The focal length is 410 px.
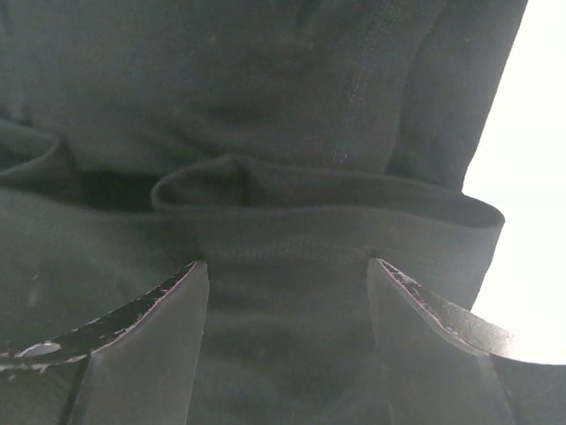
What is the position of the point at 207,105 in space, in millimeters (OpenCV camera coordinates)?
(-29, -42, 158)

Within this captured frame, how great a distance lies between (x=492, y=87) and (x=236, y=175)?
11.0cm

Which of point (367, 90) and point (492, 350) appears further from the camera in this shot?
point (367, 90)

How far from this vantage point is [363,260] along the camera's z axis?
16.8 cm

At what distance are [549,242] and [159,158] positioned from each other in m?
0.172

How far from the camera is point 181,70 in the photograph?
156mm

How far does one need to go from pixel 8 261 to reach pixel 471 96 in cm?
21.6

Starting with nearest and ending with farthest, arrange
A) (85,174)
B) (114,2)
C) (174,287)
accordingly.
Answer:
(174,287)
(114,2)
(85,174)

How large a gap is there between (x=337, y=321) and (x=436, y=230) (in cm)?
5.8

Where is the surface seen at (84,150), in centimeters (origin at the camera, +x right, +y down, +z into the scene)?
(-8.3, -2.6, 17.2)

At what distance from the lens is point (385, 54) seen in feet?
0.497

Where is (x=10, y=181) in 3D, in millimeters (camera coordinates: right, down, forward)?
(-111, -13, 167)

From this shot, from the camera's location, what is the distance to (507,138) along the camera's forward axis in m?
0.165

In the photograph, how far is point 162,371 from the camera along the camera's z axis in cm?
9.5

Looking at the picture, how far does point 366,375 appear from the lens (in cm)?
18.4

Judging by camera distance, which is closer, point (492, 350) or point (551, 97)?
point (492, 350)

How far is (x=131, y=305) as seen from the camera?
99mm

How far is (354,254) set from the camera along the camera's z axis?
0.167 meters

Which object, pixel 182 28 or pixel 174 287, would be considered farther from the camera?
pixel 182 28

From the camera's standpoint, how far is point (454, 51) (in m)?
0.157

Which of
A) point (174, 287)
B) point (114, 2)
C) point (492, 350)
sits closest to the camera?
point (492, 350)

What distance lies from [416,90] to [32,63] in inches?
6.06

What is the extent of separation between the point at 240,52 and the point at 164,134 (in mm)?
44
